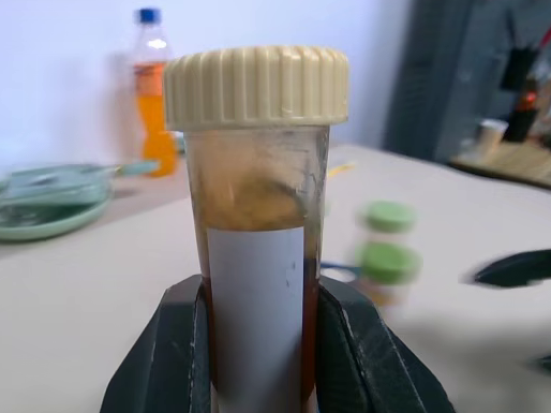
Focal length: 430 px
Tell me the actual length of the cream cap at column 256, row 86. 0.032m
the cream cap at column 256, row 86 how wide 0.012m
